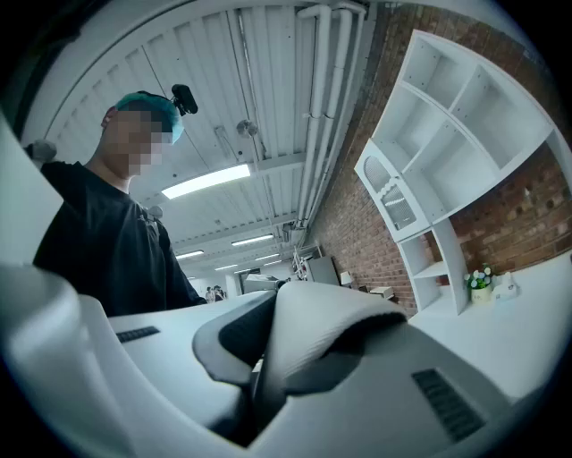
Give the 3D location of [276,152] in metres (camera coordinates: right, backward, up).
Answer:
(-0.104, -1.879, 1.096)

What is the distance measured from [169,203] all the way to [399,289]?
3763 mm

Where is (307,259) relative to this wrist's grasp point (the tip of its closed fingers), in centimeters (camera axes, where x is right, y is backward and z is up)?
(64.7, -336.6, -84.3)

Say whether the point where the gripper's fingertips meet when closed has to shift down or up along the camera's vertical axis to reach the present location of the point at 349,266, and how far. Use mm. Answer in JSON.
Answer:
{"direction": "down", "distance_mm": 642}

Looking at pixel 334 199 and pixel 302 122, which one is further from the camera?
pixel 334 199

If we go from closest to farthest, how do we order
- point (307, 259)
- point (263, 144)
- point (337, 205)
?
point (263, 144), point (337, 205), point (307, 259)

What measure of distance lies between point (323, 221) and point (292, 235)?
57.37 inches

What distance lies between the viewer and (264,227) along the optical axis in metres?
3.727

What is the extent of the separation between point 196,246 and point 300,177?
140.18 inches

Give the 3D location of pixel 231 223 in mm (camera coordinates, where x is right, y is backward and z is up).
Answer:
(-1403, -3482, 71)

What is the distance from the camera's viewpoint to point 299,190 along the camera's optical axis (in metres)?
2.899

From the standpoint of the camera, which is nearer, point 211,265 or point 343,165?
point 343,165

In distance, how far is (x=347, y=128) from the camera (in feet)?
4.285

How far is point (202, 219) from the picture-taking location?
298.1 centimetres

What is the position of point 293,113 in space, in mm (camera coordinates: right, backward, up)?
(123, -1375, 1379)

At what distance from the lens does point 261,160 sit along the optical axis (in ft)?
6.310

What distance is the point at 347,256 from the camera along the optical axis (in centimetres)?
216.3

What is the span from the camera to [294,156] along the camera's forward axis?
1933 mm

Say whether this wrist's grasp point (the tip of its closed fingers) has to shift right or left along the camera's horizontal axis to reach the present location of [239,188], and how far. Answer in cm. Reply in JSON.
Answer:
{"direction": "left", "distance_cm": 80.1}

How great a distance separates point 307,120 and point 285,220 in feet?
8.402

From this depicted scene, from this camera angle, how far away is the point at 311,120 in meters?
1.144

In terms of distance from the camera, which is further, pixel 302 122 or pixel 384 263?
pixel 302 122

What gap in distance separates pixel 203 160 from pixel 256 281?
6.664 ft

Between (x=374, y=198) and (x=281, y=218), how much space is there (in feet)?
9.750

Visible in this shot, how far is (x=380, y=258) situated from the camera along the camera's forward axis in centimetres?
134.3

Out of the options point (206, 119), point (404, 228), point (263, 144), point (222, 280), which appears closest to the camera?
point (404, 228)

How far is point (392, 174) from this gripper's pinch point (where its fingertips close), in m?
0.918
